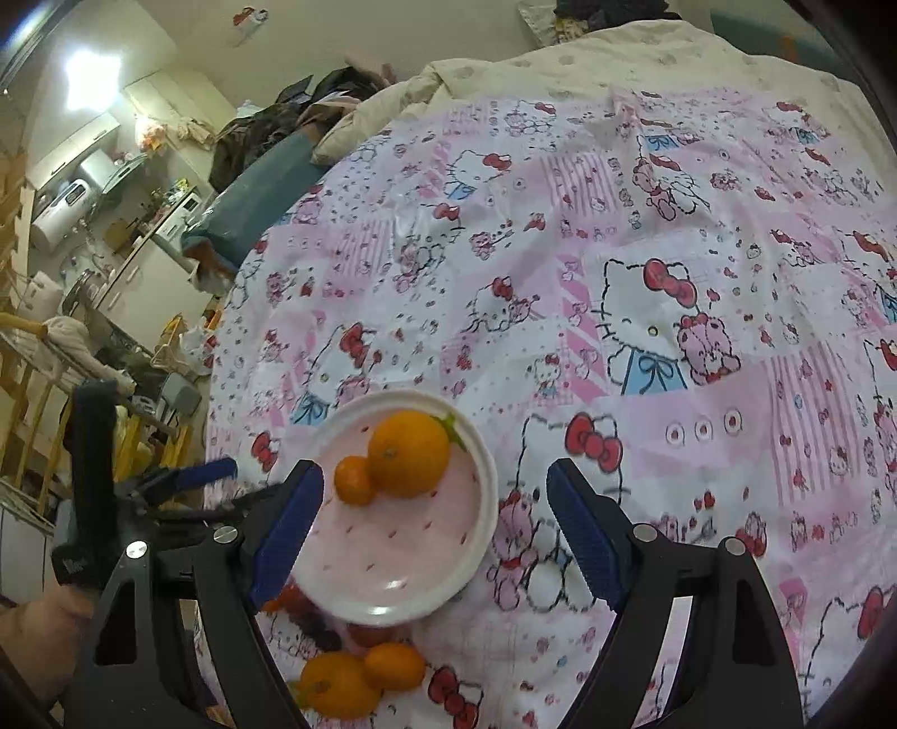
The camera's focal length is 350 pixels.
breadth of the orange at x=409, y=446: 60 mm
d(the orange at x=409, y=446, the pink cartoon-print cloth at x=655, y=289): 237 mm
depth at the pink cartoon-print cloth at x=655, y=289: 242 mm
